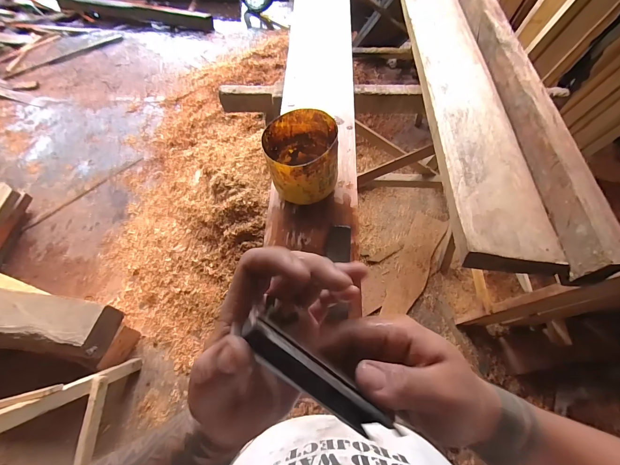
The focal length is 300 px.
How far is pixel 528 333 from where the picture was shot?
1491 millimetres

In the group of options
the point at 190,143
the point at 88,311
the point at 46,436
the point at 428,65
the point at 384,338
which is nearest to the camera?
the point at 384,338

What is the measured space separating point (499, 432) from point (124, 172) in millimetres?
2281

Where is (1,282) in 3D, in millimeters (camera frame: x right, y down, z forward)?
(-1468, 237, 1417)

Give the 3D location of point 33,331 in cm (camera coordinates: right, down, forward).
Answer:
(-107.4, 38.3, 115.8)

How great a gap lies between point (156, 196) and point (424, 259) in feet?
5.412

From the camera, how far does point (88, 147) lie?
2106 mm

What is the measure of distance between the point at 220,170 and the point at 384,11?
1635mm

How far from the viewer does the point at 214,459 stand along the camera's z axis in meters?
0.219

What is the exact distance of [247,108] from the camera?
46.30 inches

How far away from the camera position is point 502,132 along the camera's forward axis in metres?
0.879

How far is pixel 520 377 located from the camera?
1.380 m

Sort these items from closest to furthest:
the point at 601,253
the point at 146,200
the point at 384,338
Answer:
the point at 384,338 < the point at 601,253 < the point at 146,200

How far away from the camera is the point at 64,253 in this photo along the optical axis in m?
1.680

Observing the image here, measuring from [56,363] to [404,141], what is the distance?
8.150 feet

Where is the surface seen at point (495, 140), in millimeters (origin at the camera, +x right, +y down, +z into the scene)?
(541, -269, 870)

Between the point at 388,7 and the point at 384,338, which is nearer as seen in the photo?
the point at 384,338

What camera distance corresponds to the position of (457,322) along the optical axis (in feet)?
4.797

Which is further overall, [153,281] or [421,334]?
[153,281]

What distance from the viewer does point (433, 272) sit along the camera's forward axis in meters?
1.627

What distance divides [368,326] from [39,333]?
1.482 metres

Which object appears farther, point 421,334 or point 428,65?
point 428,65

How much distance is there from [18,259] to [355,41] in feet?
9.114
